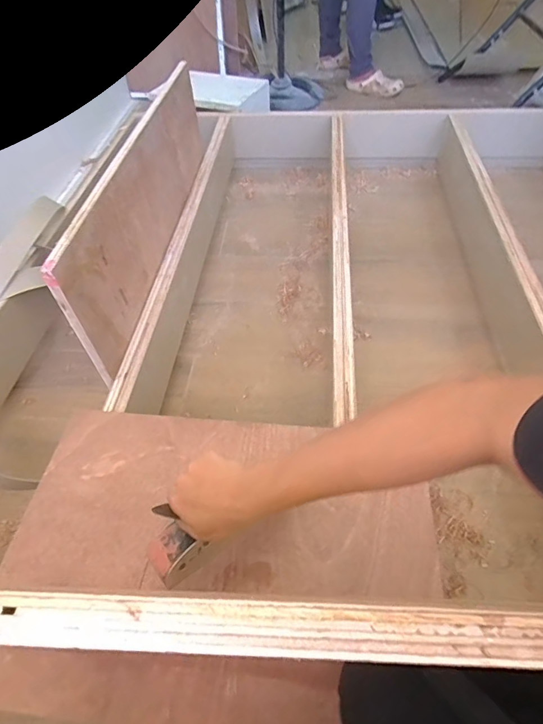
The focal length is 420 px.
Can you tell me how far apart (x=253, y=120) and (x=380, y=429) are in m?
1.618

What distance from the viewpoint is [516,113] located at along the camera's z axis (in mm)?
1542

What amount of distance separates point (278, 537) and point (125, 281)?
1.760 feet

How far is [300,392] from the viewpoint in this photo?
960 mm

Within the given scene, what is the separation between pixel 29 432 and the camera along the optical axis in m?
0.923

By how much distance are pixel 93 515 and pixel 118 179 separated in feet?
1.876

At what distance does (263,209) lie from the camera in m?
1.496

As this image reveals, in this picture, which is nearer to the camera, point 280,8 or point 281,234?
point 281,234

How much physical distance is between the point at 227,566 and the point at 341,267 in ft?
2.178

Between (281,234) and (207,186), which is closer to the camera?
(207,186)

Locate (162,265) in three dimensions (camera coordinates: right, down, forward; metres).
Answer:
(-0.252, -0.223, 0.976)

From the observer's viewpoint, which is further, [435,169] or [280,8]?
[280,8]

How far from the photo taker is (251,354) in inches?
41.18

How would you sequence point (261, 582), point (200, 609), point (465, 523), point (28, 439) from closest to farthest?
point (200, 609) → point (261, 582) → point (465, 523) → point (28, 439)

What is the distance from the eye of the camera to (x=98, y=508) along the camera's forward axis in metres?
0.592

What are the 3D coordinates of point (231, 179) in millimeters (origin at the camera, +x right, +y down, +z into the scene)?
(-150, -680, 1580)

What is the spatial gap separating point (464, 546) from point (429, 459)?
0.584 metres

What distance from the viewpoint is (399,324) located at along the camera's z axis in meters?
1.102

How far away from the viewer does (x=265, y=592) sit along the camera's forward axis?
20.28 inches

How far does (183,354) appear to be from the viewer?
1055 mm

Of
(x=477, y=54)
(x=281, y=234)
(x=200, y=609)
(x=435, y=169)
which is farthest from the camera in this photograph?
(x=477, y=54)

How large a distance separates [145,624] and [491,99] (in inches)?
104.85

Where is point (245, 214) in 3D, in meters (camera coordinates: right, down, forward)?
(-0.091, -0.512, 1.469)
